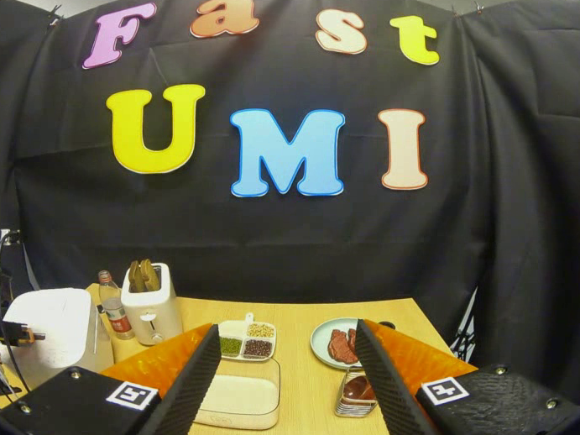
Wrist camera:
Which is at a greater distance from the camera, the spot at column 214, row 87 or the spot at column 385, row 273? Answer in JSON.
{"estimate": "spot at column 385, row 273"}
Which is at a greater distance from the camera, the spot at column 301, row 63 or the spot at column 446, row 259? Answer in JSON.
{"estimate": "spot at column 446, row 259"}
Based on this photo, what's the distance between the spot at column 446, row 259 and the spot at column 301, row 63 in cm? Answer in JSON.
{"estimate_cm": 90.5}
